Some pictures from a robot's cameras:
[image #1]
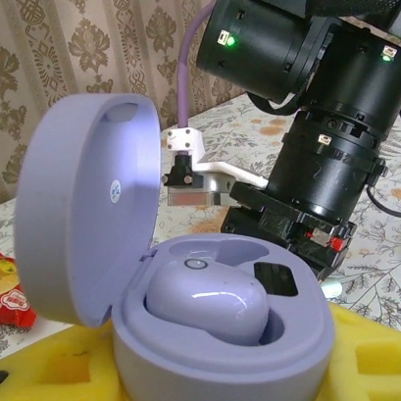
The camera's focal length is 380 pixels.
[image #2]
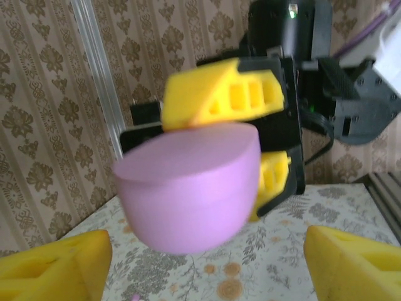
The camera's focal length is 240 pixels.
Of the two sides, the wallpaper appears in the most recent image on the left.
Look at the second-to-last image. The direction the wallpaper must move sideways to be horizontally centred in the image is right.
